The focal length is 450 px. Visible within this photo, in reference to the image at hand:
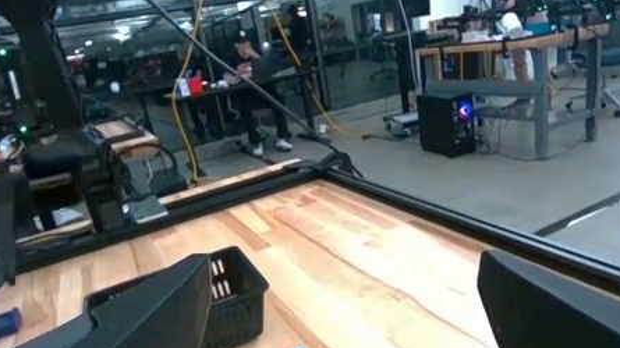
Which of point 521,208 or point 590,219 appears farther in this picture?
point 521,208

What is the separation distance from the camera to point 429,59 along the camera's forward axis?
361.8cm

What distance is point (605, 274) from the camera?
391mm

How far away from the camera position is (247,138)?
4.714m

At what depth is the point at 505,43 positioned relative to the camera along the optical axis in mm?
2985

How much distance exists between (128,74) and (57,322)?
4.123 metres

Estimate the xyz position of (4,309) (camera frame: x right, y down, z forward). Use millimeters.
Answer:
(-380, 169, 555)

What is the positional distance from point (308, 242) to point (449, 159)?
3225mm

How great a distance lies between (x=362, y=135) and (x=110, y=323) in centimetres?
483.4

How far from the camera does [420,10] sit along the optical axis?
13.074 ft

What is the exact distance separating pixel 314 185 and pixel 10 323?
0.498 m

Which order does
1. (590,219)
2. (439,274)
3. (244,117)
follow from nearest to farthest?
(439,274) → (590,219) → (244,117)

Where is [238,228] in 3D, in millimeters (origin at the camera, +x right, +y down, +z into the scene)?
(-107, 84, 685)

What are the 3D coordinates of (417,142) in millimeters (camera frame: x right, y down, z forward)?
(1006, -289, 4280)

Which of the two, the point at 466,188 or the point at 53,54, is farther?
the point at 466,188

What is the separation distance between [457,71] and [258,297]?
3555mm

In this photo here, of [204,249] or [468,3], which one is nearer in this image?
[204,249]

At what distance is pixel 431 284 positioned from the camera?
0.451 m

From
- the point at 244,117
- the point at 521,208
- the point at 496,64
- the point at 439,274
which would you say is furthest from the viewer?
the point at 244,117

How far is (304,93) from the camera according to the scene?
15.114 feet

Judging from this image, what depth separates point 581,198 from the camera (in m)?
2.544

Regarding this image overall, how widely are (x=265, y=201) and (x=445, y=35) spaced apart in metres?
3.206

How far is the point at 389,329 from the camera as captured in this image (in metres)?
0.394
